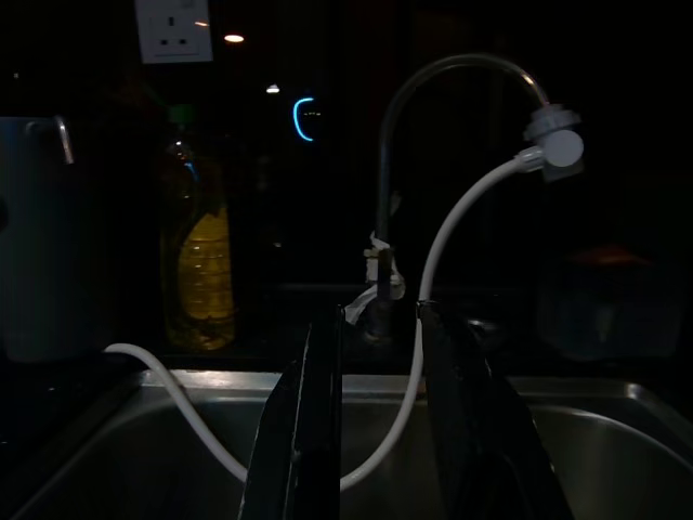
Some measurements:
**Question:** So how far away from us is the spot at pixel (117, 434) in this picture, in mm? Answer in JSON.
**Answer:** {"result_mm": 397}

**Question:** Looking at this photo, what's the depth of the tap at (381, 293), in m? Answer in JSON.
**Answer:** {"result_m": 0.438}

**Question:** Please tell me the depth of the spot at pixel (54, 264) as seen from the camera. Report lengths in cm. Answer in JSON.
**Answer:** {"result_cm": 42.0}

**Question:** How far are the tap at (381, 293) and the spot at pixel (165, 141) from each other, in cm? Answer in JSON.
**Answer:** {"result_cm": 27.5}

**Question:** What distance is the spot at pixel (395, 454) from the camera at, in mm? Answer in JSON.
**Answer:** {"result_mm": 441}

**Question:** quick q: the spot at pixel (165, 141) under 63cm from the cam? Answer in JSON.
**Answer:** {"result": true}

